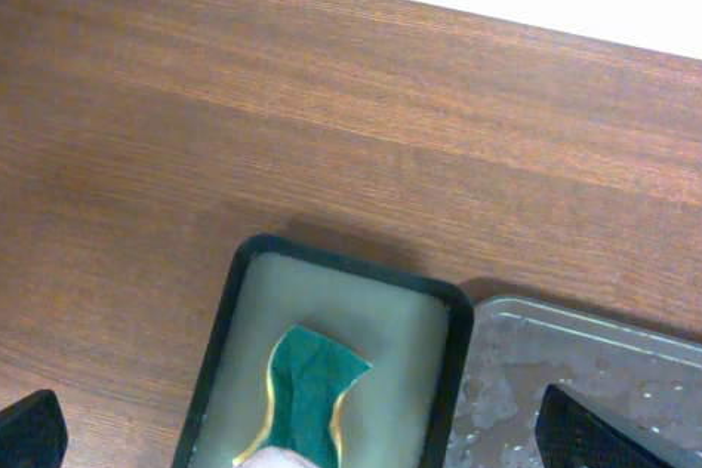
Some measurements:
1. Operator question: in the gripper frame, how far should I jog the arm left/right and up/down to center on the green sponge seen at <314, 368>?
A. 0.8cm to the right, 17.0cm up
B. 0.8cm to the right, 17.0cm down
B. 0.8cm to the right, 17.0cm down
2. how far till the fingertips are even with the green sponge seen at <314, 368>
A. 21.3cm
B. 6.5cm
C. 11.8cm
A. 21.3cm
